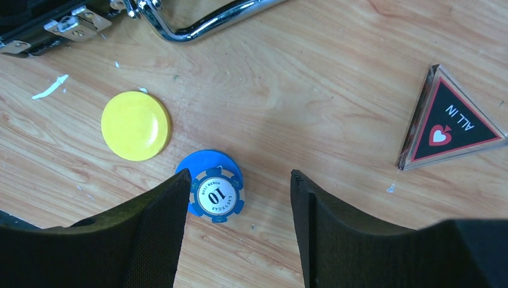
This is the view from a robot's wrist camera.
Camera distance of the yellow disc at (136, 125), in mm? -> 182
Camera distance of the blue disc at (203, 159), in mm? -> 182
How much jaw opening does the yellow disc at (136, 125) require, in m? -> 0.05
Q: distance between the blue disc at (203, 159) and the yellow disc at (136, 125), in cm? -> 5
